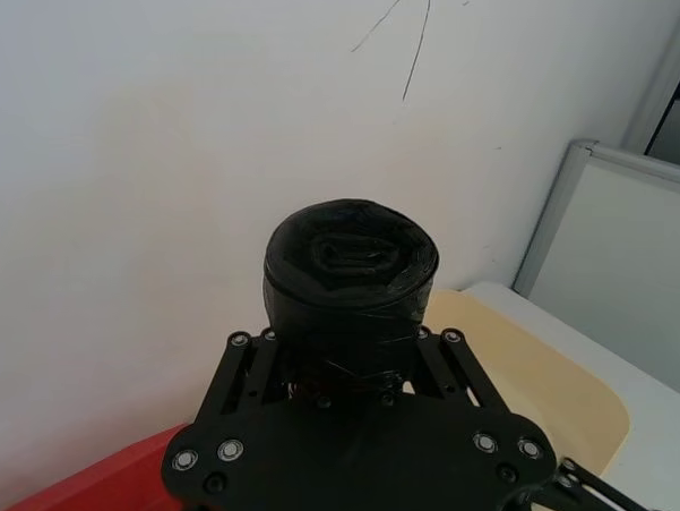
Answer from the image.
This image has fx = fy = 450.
**Is the surface at [168, 252] more in the foreground than the surface at [582, 8]? True or false?**
True

**What's the straight distance from the surface at [281, 103] over to the surface at [168, 252], in centimetres?**
14.5 cm

**Of the two, the surface at [141, 239] and the surface at [105, 94], which one is farther back?**
The surface at [141, 239]

**Length of the straight line joining the surface at [141, 239] and the surface at [15, 375], in centimetres?**
13.0 cm

**What depth does the camera see the surface at [281, 103] at, in centimetres?**
34.9 cm

**What's the distance to the surface at [15, 375] from the camera position, in centimetres?**
31.2 cm

**Can you tell how far the surface at [168, 245] is from the camera, in centimetres?**
34.0 cm

